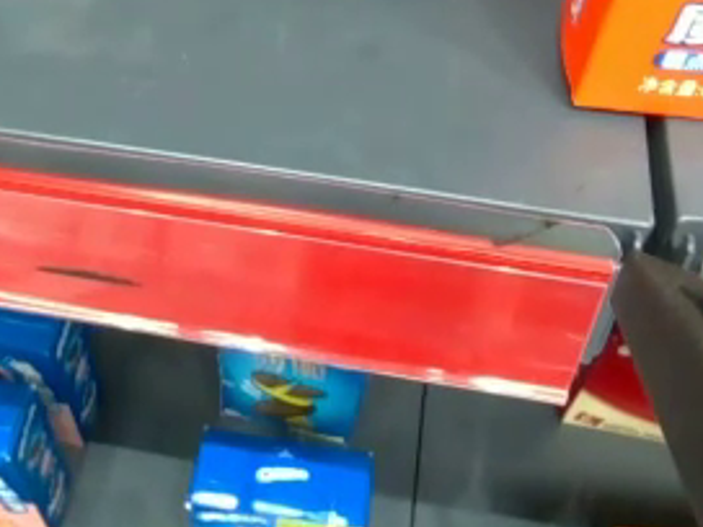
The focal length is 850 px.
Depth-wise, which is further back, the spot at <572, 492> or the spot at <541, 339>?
the spot at <572, 492>
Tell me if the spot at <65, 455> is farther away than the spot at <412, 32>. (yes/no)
yes
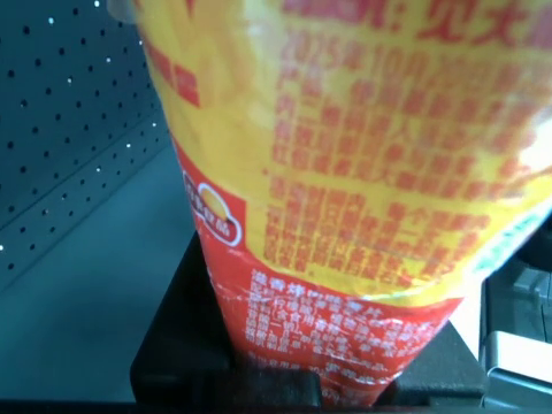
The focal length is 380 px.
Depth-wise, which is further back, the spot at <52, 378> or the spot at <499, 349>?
the spot at <499, 349>
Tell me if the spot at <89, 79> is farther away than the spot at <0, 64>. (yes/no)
yes
